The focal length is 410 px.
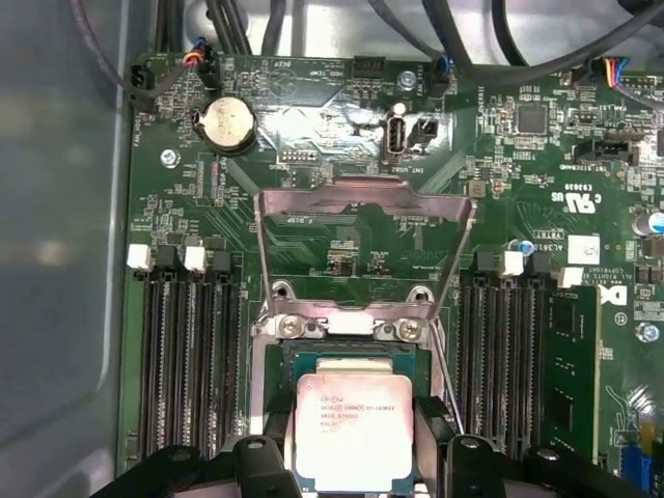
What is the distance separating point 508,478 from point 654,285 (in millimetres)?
123

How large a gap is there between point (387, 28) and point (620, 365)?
176mm

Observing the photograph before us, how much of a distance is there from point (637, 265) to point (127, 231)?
0.210 meters

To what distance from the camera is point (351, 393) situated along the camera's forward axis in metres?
0.149

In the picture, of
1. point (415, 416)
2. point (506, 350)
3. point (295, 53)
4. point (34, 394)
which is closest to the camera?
point (34, 394)

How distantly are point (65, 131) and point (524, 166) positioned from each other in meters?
0.170

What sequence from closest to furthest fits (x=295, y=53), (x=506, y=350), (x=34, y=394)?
(x=34, y=394)
(x=506, y=350)
(x=295, y=53)

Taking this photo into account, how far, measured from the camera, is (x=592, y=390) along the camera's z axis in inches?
5.24

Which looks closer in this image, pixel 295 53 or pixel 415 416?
pixel 415 416

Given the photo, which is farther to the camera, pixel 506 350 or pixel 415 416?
pixel 506 350

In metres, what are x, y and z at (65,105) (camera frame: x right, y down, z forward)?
(-0.086, -0.048, 0.130)

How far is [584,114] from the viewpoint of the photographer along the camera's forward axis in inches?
6.69

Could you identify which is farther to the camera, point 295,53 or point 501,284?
point 295,53

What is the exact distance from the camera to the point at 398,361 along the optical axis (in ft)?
0.521

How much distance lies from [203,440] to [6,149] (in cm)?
12.1

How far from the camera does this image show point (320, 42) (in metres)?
0.184

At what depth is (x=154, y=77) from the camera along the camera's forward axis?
0.166m

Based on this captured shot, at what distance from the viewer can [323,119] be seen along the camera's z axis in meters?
0.168

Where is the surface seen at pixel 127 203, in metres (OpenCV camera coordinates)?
(-0.084, -0.021, 0.167)

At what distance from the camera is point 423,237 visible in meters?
0.168

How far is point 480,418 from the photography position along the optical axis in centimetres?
16.4

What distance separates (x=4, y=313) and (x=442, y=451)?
123 mm

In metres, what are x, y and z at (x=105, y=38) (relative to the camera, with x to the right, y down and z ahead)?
(-0.084, -0.080, 0.151)
